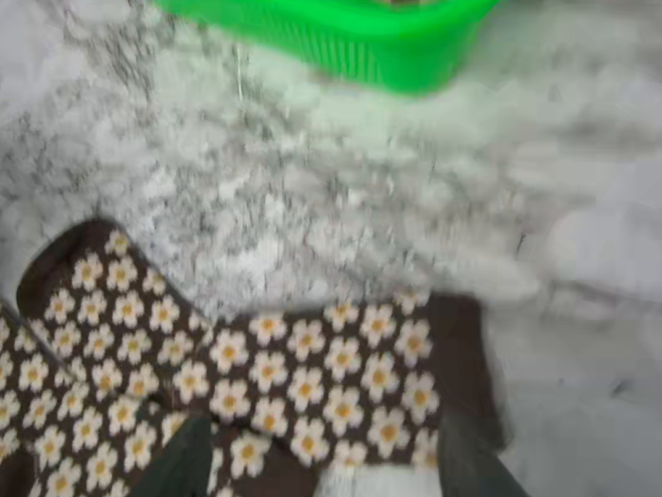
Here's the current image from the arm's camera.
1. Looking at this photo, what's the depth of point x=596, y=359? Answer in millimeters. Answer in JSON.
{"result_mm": 218}
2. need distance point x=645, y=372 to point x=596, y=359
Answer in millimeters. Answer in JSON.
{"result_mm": 21}
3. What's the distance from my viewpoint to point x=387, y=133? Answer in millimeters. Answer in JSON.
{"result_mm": 292}
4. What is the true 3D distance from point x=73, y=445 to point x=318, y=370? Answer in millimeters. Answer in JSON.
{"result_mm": 154}
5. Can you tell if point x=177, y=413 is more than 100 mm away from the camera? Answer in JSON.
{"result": true}
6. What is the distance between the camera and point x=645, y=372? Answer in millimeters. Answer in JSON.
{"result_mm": 212}
